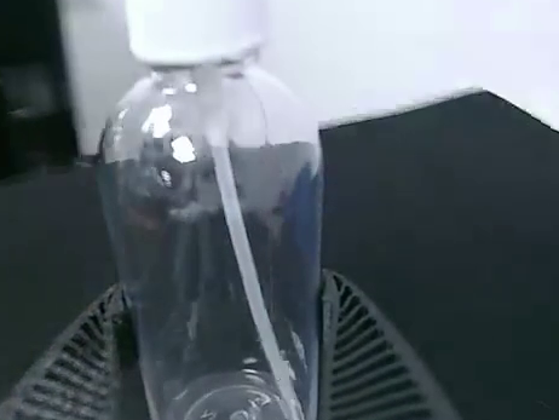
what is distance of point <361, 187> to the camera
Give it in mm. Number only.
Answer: 362
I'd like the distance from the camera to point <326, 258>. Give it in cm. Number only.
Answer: 30
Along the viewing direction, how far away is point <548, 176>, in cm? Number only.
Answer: 38
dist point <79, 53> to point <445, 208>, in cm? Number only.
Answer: 144
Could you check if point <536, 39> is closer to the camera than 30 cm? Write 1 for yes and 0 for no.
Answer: 0
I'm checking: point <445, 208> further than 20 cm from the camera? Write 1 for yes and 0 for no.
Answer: 1
